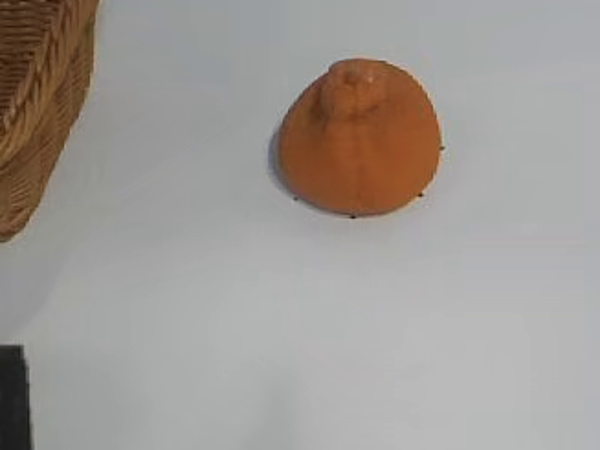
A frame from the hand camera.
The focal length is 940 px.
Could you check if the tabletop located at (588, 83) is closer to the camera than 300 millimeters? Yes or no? No.
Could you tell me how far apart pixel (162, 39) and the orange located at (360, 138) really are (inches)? Approx. 6.8 inches.
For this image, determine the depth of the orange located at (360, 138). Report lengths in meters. Approx. 0.460 meters.
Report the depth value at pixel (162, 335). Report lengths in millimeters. Approx. 427 millimeters.
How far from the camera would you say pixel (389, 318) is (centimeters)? Approx. 42.5 centimeters.
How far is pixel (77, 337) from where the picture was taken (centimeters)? Approx. 43.0 centimeters.
